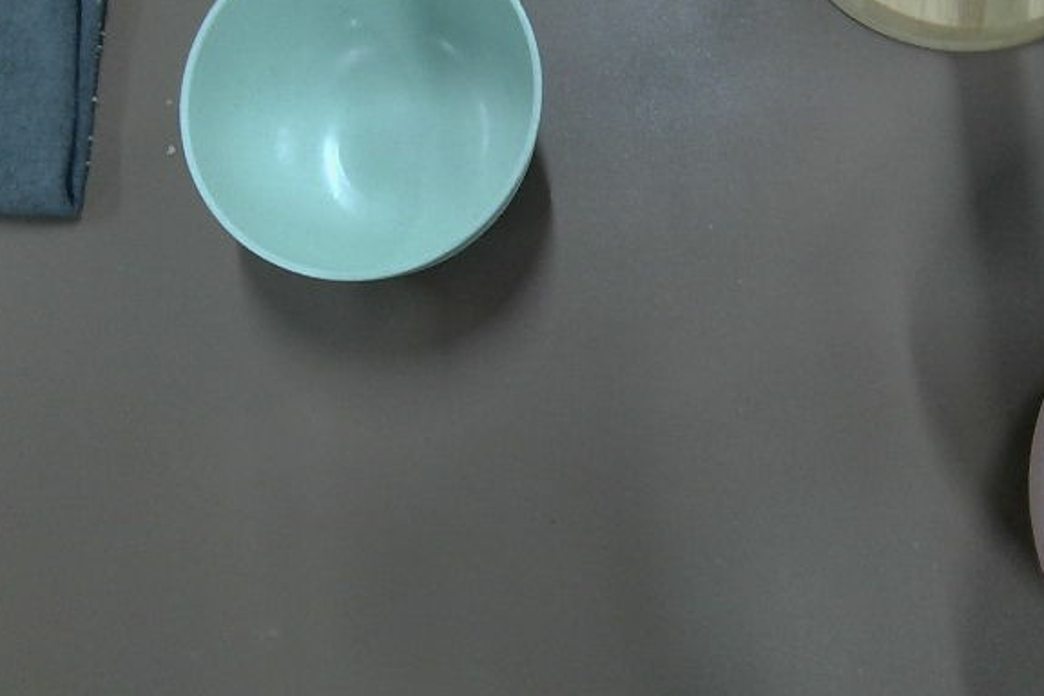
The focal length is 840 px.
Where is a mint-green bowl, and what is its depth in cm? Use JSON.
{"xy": [363, 86], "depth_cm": 35.3}
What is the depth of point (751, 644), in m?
0.324
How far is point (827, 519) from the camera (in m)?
0.325
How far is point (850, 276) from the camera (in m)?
0.333
